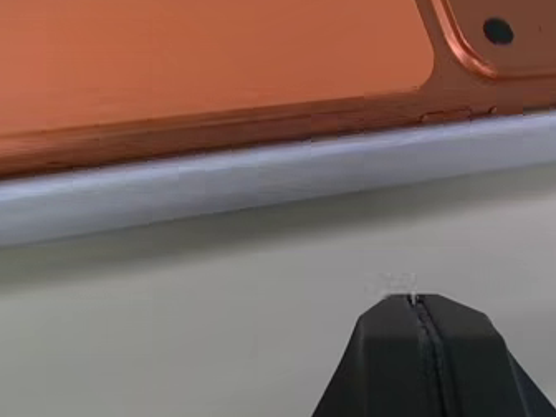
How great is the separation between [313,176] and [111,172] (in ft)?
0.127

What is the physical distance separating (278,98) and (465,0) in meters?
0.053

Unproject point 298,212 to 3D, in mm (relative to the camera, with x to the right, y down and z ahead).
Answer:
(5, 1, 139)

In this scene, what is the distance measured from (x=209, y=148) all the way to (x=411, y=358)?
7.1 cm

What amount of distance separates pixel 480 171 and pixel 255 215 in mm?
55

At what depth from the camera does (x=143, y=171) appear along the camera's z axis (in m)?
0.123

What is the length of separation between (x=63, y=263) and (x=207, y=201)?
3.0cm

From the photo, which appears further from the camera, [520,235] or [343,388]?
[520,235]

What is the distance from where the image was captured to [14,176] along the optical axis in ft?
0.402

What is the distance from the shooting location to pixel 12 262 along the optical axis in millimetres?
128

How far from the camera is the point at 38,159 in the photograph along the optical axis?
0.122m

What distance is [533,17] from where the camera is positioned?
0.150m

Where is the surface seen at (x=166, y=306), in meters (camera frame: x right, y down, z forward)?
(-0.021, 0.019, 0.127)

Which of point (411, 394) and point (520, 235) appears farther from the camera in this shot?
point (520, 235)

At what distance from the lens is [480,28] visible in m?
0.146

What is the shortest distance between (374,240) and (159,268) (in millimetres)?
45

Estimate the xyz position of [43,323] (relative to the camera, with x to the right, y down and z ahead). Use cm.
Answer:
(-4.3, 2.1, 12.4)

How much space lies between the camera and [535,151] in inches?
5.87

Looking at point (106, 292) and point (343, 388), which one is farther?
point (106, 292)

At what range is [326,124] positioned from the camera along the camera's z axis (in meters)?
0.134

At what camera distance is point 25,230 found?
0.415 feet
